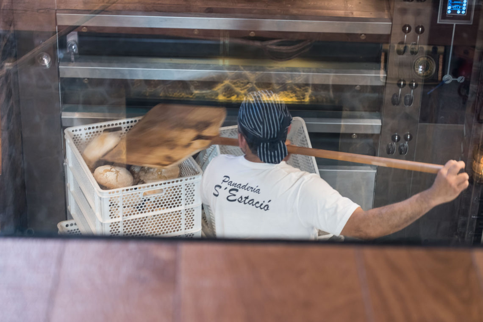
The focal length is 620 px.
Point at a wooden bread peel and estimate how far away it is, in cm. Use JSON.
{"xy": [201, 133], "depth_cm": 225.0}
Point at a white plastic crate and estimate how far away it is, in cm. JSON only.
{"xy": [76, 231], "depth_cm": 220.7}
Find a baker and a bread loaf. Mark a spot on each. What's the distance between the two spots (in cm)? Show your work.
Baker: at (298, 191), depth ≈ 219.4 cm
Bread loaf: at (154, 173), depth ≈ 225.0 cm
Gap across the image ≈ 52.1 cm
Depth gap = 225.0 − 219.4 = 5.6 cm
Distance = √(gap across the image² + depth gap²) = √(52.1² + 5.6²) = 52.4 cm
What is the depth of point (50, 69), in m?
2.26
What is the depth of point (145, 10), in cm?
222.7
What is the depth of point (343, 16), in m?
2.24
